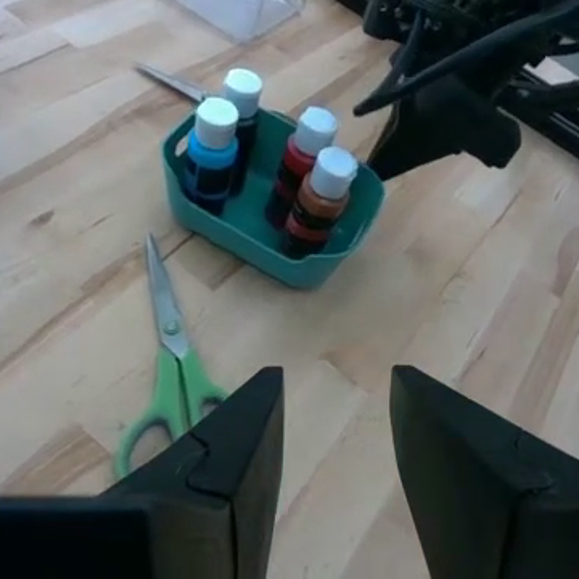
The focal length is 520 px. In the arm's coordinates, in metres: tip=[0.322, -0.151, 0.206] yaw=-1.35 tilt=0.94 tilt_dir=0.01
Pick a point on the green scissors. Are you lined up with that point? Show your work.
Green scissors: pixel (185, 391)
Going straight down, the gripper lands at: (205, 532)
Error right in the picture ≈ -0.020 m
Error up in the picture ≈ 0.081 m
Picture right, in the arm's axes = (cos(yaw), sin(yaw)) = (cos(-1.35), sin(-1.35)) = (0.219, -0.976)
Picture up, in the arm's axes = (-sin(yaw), cos(yaw)) = (0.976, 0.219)
Move = error right × picture right + error up × picture up = -0.020 × (0.219, -0.976) + 0.081 × (0.976, 0.219) = (0.075, 0.037) m
Target = tip + move = (0.322, -0.151) + (0.075, 0.037) = (0.397, -0.114) m
Distance to move = √(0.075² + 0.037²) = 0.084 m
Lined up (within 0.02 m)? 0.084 ≥ 0.02, so no
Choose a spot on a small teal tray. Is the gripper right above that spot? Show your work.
Small teal tray: pixel (225, 232)
Going straight down, the gripper lands at: (205, 532)
Error right in the picture ≈ -0.006 m (measured parallel to the ground, though from here the point appears right of the landing spot)
Error up in the picture ≈ 0.193 m
Picture right, in the arm's axes = (cos(yaw), sin(yaw)) = (cos(-1.35), sin(-1.35)) = (0.219, -0.976)
Picture up, in the arm's axes = (-sin(yaw), cos(yaw)) = (0.976, 0.219)
Move = error right × picture right + error up × picture up = -0.006 × (0.219, -0.976) + 0.193 × (0.976, 0.219) = (0.187, 0.048) m
Target = tip + move = (0.322, -0.151) + (0.187, 0.048) = (0.509, -0.103) m
Distance to move = √(0.187² + 0.048²) = 0.193 m
Lined up (within 0.02 m)? 0.193 ≥ 0.02, so no
